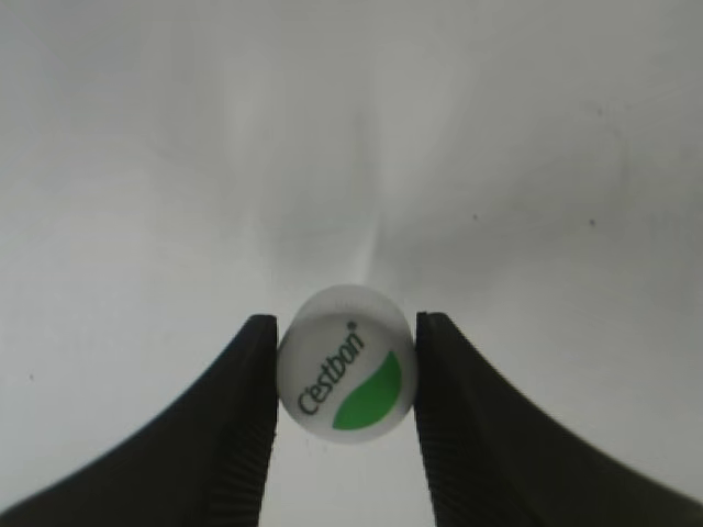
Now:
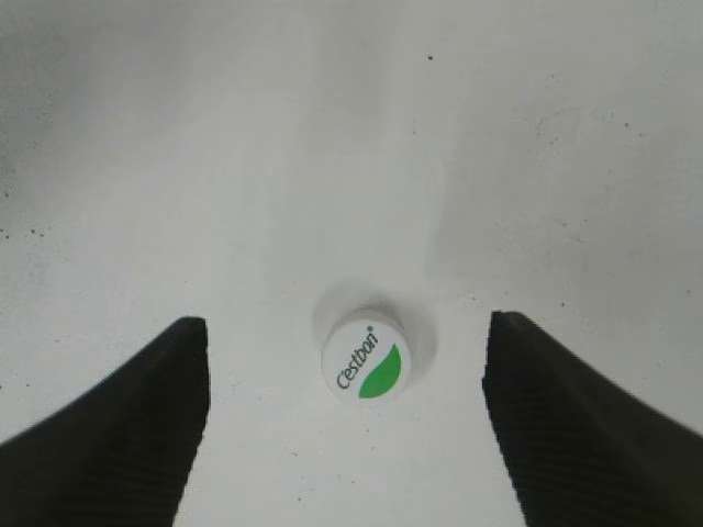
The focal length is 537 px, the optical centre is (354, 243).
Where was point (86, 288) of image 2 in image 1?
out of view
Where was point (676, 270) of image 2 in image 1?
out of view
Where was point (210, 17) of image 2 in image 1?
out of view
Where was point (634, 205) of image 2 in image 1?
out of view
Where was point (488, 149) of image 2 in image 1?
[511, 21]
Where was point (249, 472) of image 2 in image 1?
hidden
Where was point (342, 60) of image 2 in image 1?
out of view
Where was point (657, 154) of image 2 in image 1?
out of view
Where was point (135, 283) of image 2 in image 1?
[25, 221]
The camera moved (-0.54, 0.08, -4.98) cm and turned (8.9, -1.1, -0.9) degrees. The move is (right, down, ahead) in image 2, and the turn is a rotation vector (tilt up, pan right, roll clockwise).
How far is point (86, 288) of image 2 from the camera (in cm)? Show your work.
Match in image 1: out of view, so can't triangulate
Estimated depth ≈ 19.4 cm
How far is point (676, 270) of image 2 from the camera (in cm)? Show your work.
Match in image 1: out of view, so can't triangulate
Estimated depth ≈ 18.0 cm
